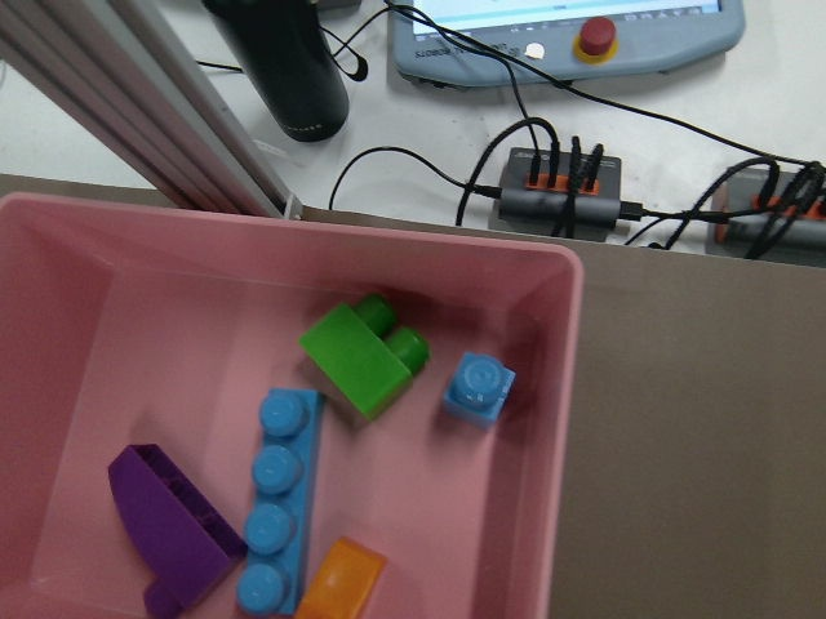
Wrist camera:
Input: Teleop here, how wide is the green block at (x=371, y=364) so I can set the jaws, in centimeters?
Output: 6.4 centimeters
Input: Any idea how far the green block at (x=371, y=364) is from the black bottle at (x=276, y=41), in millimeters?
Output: 245 millimeters
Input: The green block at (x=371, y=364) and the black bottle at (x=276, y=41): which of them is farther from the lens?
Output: the black bottle
